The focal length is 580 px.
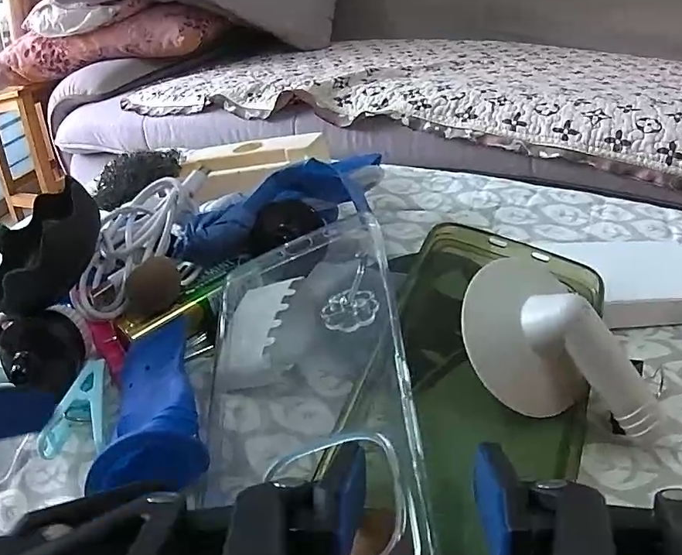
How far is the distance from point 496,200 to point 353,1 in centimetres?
122.5

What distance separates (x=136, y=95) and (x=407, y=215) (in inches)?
34.51

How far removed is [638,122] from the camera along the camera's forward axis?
1.951 feet

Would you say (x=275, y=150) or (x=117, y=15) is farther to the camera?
(x=117, y=15)

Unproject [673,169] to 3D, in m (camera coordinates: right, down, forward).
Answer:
(0.366, -0.129, 0.560)

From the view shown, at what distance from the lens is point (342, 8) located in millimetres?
1375

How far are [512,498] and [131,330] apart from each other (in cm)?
18.4

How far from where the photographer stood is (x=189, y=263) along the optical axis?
257 mm

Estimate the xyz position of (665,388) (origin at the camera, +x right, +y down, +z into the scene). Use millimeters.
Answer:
(116, 39, 181)

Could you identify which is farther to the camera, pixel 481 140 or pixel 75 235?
pixel 481 140

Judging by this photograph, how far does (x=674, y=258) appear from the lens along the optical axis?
232 millimetres

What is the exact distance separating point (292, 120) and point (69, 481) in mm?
691

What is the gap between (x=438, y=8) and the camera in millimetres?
1261

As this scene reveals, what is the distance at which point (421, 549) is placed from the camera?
0.405 feet

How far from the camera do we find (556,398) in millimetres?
160

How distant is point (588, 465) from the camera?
15.6 centimetres

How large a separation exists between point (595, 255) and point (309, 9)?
1171mm

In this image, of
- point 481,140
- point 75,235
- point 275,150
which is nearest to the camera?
point 75,235

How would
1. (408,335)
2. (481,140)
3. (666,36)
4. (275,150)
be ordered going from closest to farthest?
(408,335)
(275,150)
(481,140)
(666,36)

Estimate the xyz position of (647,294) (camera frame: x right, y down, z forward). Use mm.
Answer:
(123, 5, 210)

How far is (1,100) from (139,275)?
1.394m

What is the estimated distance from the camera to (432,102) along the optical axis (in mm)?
717

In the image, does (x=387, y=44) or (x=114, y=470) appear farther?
(x=387, y=44)
